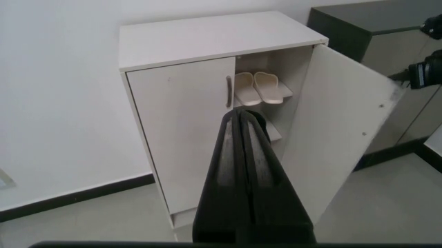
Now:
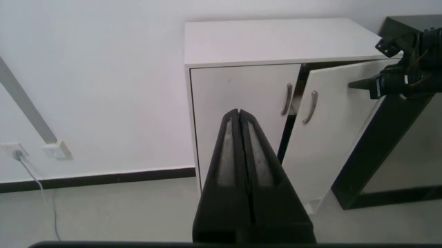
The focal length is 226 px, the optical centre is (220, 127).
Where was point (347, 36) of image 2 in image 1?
[277, 28]
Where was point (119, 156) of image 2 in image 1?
[72, 173]
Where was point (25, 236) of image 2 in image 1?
out of view
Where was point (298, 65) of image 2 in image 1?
[233, 58]
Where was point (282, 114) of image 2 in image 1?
[227, 106]
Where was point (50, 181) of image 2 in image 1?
out of view
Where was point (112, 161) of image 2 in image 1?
[65, 181]
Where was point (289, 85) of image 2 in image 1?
[228, 78]
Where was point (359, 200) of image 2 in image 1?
hidden
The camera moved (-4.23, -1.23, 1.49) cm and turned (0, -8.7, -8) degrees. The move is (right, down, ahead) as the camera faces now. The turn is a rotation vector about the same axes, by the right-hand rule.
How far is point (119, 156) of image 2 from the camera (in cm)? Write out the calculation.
Same point in image 1: (72, 173)
Lens distortion: small
Corrected for the turn = (72, 173) rotated by (0, 8.7, 8) degrees = (112, 152)
Parallax in x = 112 - 119 = -7 px, too small to triangulate
Depth by eye ≈ 101.7 cm
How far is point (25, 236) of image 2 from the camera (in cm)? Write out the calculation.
Same point in image 1: out of view, so can't triangulate
Depth by eye ≈ 95.7 cm
